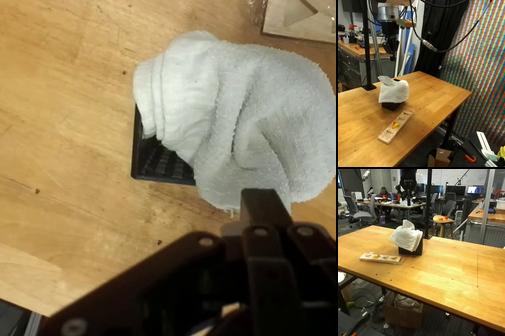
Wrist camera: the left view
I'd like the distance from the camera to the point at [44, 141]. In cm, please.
44.6
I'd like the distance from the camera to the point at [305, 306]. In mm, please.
97
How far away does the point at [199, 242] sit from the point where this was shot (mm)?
119
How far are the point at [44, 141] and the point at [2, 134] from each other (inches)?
1.9
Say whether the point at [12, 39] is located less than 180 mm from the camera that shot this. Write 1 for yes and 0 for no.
0
